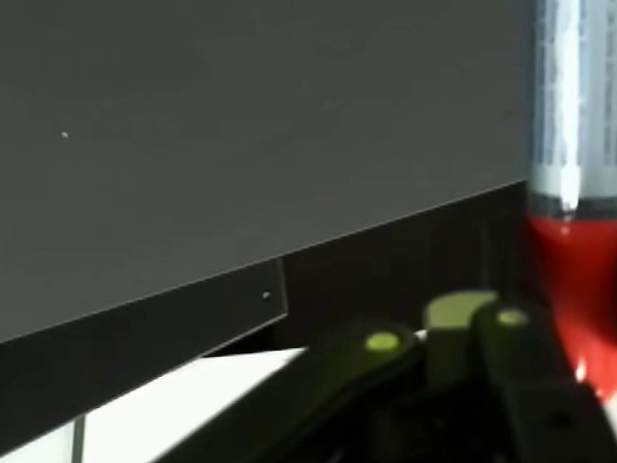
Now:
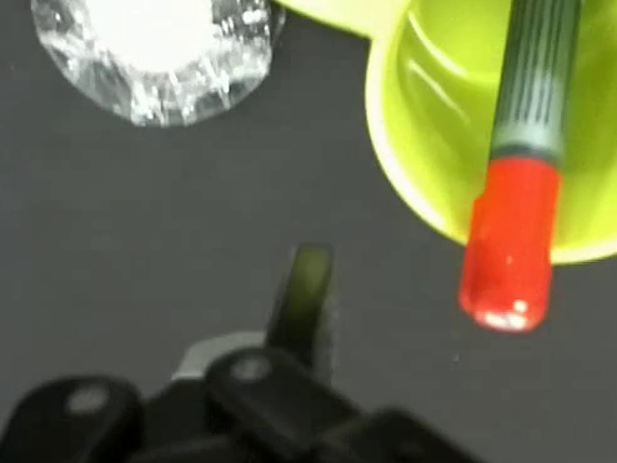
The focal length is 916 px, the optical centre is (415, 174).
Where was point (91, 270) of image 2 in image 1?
out of view
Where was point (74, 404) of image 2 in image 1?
on the gripper
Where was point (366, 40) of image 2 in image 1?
out of view
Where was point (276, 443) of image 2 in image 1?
on the gripper
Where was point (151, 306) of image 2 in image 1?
out of view
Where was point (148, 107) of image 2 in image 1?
out of view
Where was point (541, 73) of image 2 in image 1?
out of view
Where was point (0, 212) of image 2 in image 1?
out of view
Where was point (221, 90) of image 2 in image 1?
out of view
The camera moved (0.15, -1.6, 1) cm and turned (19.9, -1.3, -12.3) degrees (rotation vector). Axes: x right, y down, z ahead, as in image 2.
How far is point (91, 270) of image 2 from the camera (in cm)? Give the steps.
Same point in image 1: out of view, so can't triangulate
Depth: about 34.1 cm
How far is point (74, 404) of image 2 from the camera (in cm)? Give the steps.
Same point in image 1: it moves with the camera, so can't triangulate
Depth: about 10.5 cm
